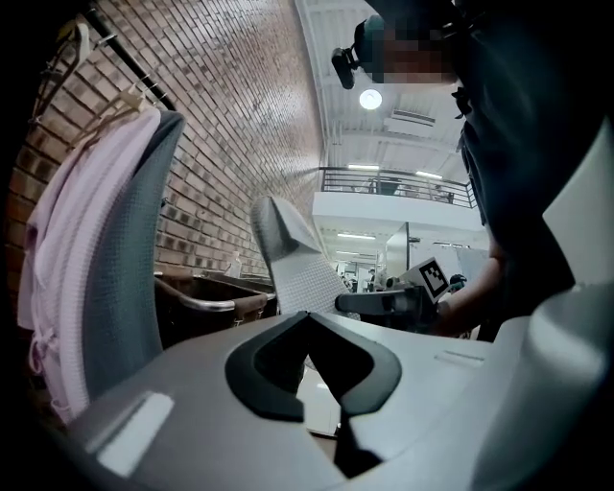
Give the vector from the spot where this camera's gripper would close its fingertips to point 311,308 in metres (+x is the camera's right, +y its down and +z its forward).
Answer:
(-0.002, 0.032, 0.074)

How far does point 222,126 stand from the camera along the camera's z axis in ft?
2.020

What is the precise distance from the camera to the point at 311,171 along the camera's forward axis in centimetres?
277.4

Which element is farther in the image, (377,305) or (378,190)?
(378,190)

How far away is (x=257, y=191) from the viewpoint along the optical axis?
1098mm

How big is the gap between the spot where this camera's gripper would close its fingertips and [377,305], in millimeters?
129

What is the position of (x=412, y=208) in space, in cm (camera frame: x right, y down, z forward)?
(238.3, -81.8, 280.5)

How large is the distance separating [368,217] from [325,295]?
3132 millimetres

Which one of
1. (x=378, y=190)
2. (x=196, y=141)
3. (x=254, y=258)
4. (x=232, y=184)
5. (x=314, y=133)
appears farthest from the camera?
(x=378, y=190)

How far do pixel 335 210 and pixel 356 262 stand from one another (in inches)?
129.43

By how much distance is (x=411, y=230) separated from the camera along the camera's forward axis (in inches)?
122.57

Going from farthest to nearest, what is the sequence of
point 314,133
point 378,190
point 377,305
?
point 378,190 > point 314,133 > point 377,305

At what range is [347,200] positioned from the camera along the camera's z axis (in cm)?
311.4

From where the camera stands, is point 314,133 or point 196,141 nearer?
point 196,141

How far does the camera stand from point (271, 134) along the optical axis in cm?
113.6

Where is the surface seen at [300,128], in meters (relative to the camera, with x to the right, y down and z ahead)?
(-0.090, -1.783, 1.878)

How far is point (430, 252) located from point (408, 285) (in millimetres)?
2639

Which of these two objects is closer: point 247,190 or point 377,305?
point 377,305

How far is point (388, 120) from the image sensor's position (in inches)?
123.09

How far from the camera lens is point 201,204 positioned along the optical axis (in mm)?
621

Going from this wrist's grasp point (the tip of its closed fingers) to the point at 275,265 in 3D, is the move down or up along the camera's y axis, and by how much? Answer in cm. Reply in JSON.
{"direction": "up", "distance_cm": 2.5}

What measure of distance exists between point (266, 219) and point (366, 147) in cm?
533.1

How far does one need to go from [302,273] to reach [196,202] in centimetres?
69.5

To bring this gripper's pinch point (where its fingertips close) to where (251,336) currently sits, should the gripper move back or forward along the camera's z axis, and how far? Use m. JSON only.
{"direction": "back", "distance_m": 0.041}

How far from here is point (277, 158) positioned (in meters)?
1.346

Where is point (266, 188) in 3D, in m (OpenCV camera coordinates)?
(-0.361, -0.503, 1.220)

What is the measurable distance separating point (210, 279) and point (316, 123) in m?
3.767
